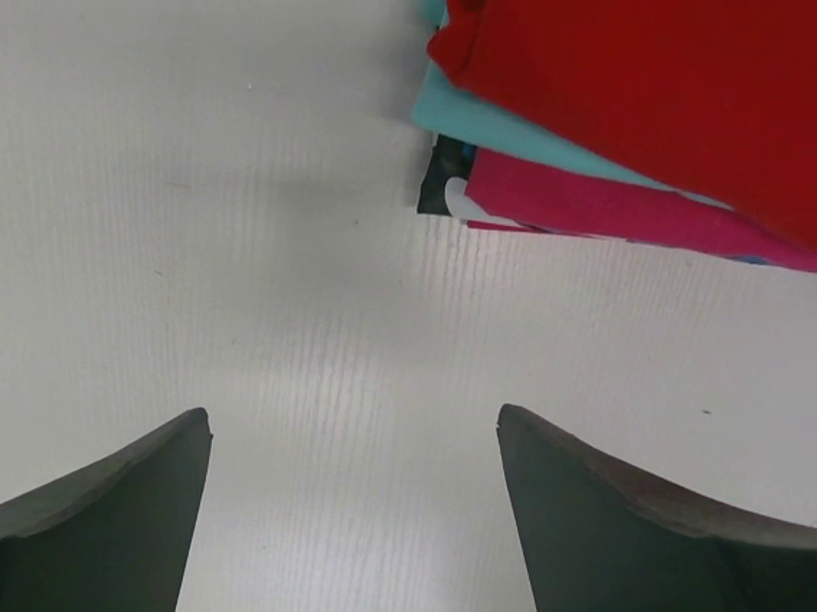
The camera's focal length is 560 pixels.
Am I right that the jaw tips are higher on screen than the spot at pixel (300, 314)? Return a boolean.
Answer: False
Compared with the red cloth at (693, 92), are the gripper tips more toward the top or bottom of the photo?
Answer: Bottom
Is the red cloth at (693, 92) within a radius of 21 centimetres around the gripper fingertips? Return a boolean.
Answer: True
